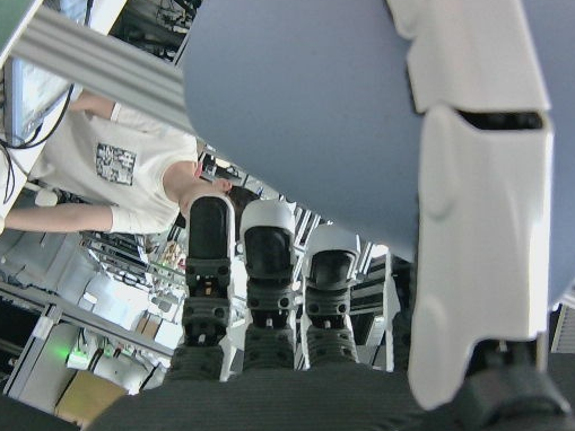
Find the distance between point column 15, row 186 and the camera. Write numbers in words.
One hundred twenty-one centimetres.

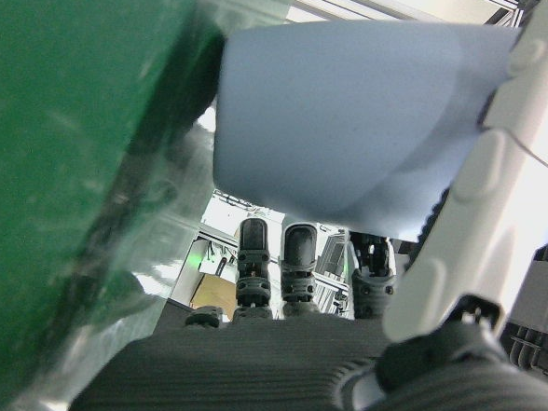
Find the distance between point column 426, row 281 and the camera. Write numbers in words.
Nine centimetres.

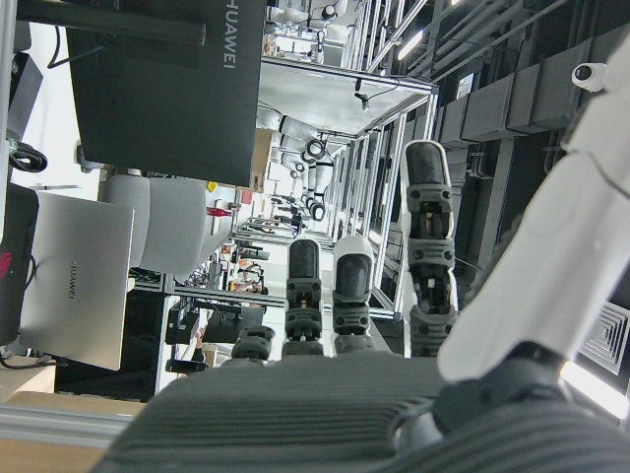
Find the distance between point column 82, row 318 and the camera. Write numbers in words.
Eighty-eight centimetres.

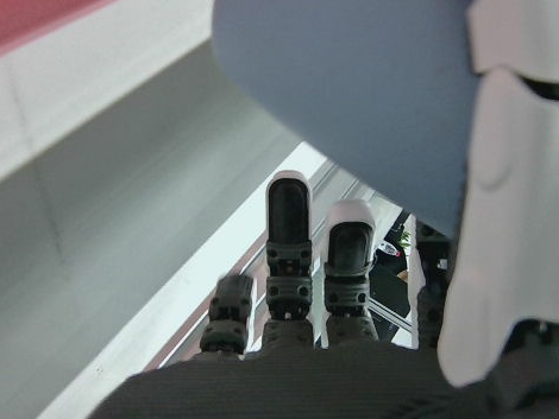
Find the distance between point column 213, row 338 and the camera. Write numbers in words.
Twenty centimetres.

